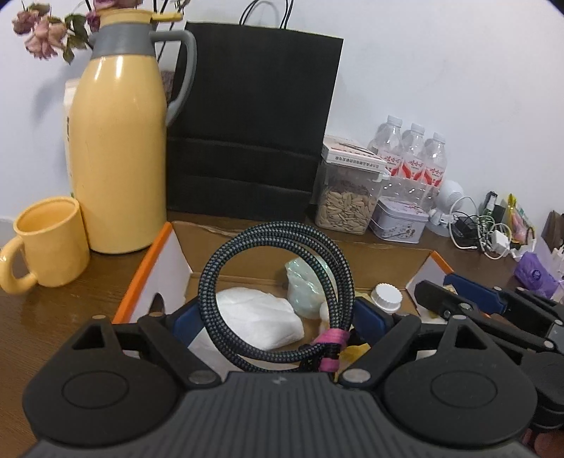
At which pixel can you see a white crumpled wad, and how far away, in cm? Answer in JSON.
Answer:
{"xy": [257, 317], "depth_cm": 24.3}

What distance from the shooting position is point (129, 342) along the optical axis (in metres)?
0.081

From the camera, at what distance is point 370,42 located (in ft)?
1.325

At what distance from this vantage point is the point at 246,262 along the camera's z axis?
295mm

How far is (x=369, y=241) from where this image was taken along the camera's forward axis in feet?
1.506

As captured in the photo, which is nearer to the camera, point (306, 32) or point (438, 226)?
point (306, 32)

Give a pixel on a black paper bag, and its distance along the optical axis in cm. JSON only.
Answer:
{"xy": [247, 123], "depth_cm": 38.4}

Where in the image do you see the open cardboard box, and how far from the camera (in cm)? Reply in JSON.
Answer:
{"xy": [159, 268], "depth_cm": 21.5}

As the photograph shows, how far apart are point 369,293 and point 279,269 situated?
0.126 metres

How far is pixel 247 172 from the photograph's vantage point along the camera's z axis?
419 millimetres

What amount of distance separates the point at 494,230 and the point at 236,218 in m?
0.683

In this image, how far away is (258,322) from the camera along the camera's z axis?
23.9 cm

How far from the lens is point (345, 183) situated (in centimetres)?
42.2

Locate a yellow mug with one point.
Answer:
(46, 243)

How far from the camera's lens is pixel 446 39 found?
1.260ft

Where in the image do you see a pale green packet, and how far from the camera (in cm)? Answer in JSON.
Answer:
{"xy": [303, 285], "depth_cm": 25.4}

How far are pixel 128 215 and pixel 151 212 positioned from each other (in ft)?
0.114

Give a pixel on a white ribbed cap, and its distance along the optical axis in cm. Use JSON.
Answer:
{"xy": [387, 298], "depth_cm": 29.8}

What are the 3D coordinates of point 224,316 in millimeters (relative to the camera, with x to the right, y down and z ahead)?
(-53, 77, 237)

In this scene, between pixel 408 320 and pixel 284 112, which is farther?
pixel 284 112

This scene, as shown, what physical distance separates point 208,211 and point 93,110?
10.41 inches

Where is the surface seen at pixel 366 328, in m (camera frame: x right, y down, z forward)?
(0.043, 0.047, 0.122)

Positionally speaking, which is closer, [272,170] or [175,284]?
[175,284]
